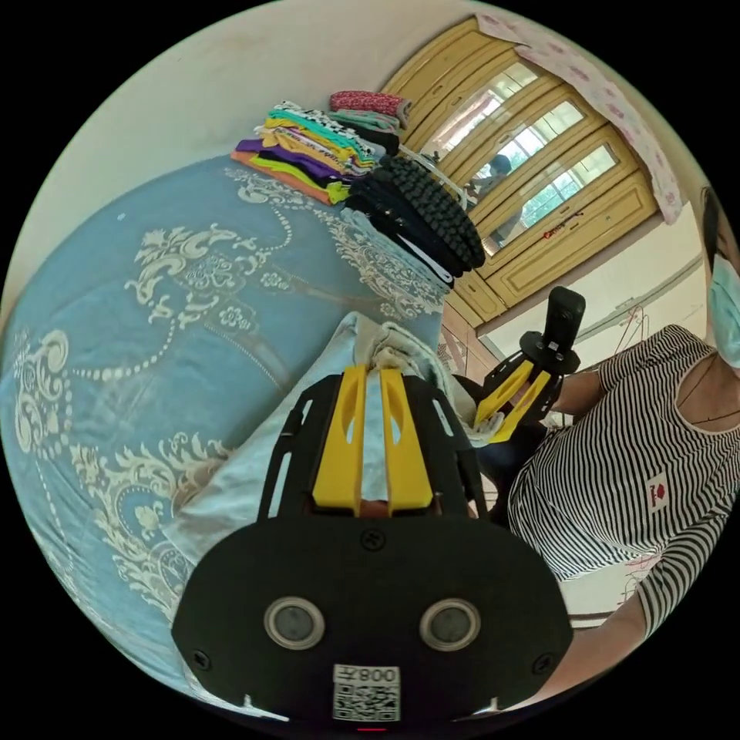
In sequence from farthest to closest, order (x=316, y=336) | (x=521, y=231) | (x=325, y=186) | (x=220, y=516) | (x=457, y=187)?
(x=521, y=231) > (x=457, y=187) > (x=325, y=186) > (x=316, y=336) > (x=220, y=516)

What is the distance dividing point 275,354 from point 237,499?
0.288 m

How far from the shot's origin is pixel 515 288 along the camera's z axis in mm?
2055

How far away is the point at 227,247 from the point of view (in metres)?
0.441

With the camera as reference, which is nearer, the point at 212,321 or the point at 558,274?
the point at 212,321

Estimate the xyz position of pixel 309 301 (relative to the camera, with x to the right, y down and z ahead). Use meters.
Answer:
(-0.168, -0.185, 0.519)

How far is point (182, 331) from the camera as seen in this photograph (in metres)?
0.329

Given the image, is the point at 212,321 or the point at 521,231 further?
the point at 521,231

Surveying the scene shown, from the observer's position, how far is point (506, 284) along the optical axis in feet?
6.759

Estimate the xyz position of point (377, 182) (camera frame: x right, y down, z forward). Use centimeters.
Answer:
(0.7, -72.2, 62.2)

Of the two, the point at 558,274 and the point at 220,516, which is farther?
the point at 558,274

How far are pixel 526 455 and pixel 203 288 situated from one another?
948 mm

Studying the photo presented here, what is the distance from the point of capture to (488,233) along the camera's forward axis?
1685 mm

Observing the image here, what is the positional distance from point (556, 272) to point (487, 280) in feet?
2.631

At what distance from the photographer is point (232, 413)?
0.341 metres

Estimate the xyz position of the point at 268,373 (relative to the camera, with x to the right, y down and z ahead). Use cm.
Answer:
(-21.5, -0.2, 40.4)

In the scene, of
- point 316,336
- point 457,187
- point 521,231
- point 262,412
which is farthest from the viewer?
point 521,231

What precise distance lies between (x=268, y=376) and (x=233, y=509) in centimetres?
25.4

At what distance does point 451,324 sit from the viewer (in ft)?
7.963

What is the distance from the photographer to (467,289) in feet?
7.698

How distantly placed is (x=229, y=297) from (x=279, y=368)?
211 millimetres

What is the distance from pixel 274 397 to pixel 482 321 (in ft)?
9.487

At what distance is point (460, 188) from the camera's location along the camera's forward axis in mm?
1234
